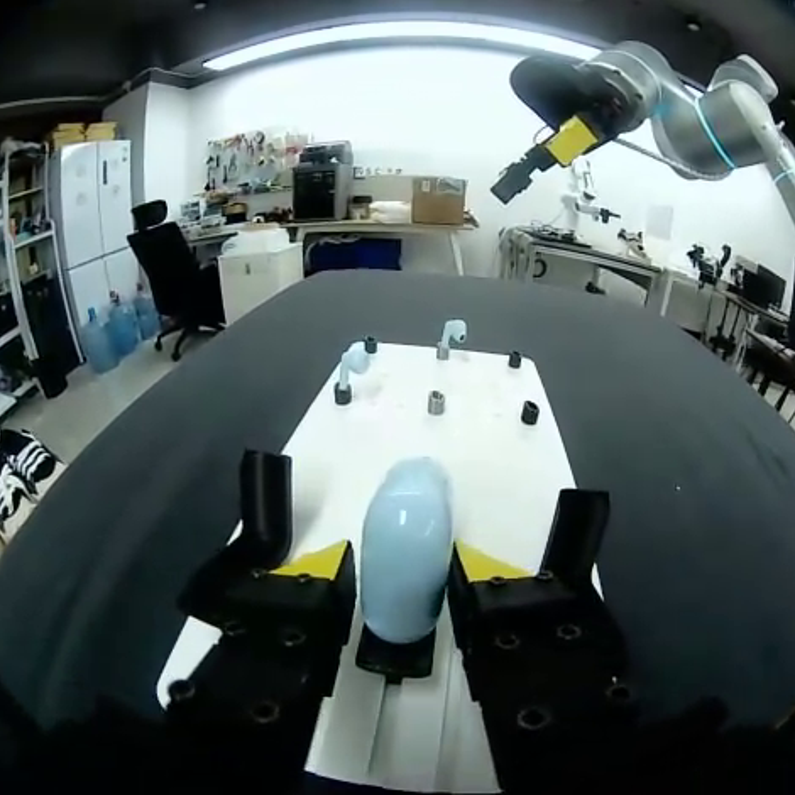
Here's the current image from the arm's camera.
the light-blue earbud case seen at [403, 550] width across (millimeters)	24
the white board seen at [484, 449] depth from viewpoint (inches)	8
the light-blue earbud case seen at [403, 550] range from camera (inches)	3
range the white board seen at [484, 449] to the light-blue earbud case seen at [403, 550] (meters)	0.12
